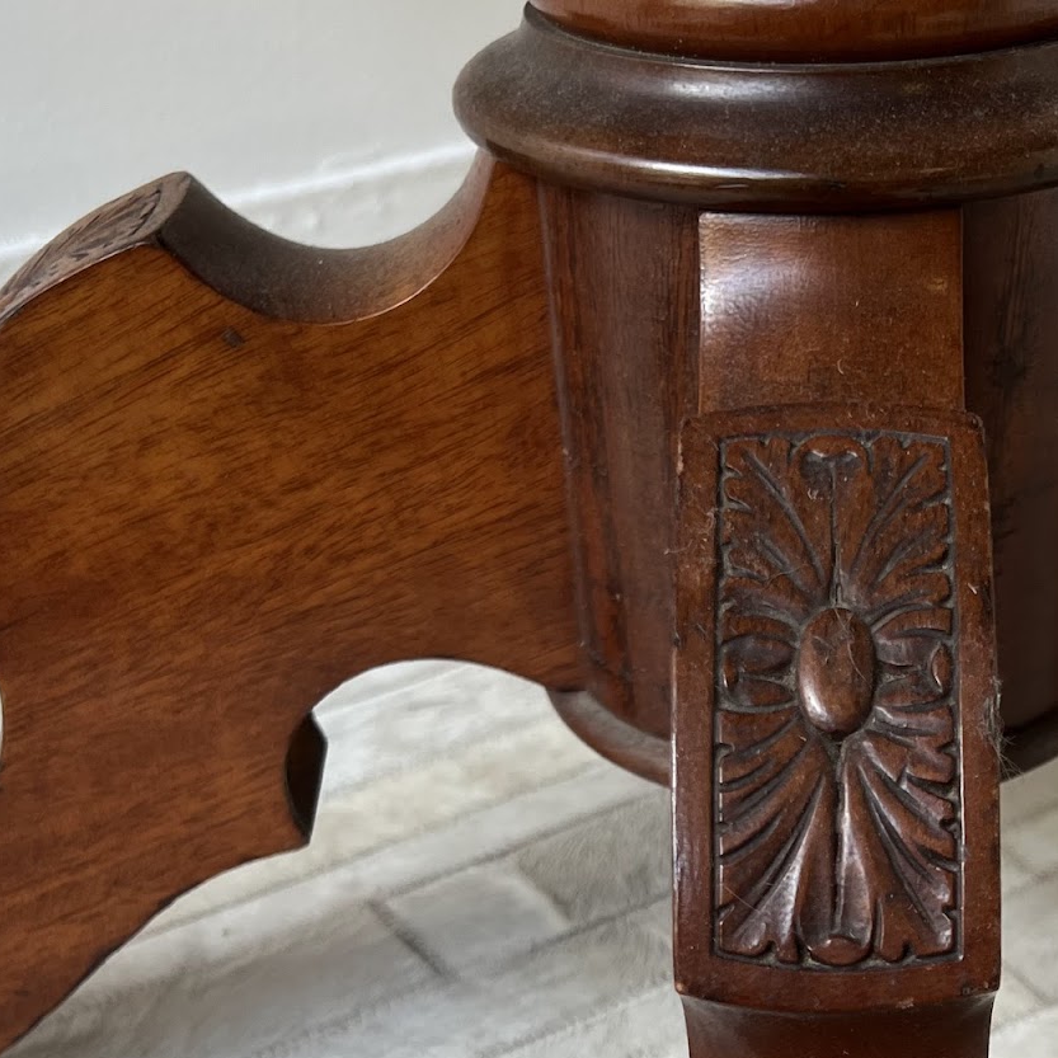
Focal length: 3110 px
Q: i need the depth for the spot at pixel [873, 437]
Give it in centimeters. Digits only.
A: 66.4
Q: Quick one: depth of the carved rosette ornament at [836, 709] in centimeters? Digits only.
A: 64.6
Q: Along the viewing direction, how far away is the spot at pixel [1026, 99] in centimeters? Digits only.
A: 69.0
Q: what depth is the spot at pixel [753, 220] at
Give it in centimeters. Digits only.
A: 69.2
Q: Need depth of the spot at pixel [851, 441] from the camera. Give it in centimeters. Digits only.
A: 66.3
